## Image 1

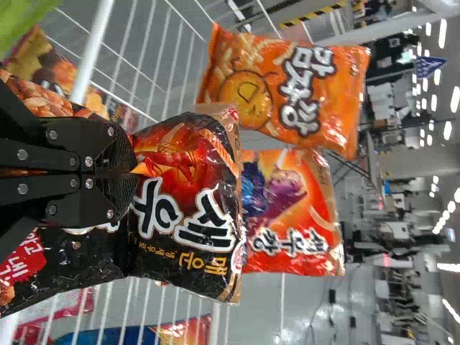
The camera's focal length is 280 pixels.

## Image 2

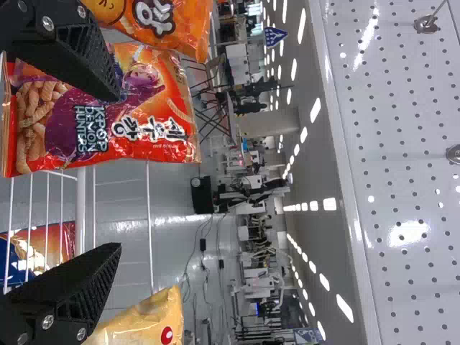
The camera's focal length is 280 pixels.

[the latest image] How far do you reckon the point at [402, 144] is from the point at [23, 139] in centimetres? Approx. 42.5 cm.
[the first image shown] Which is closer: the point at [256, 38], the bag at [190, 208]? The bag at [190, 208].
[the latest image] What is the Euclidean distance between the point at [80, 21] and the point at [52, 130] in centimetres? Approx. 21.5 cm.
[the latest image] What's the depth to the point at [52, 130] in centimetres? Approx. 29.0 cm.
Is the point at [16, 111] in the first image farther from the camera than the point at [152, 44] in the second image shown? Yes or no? No.
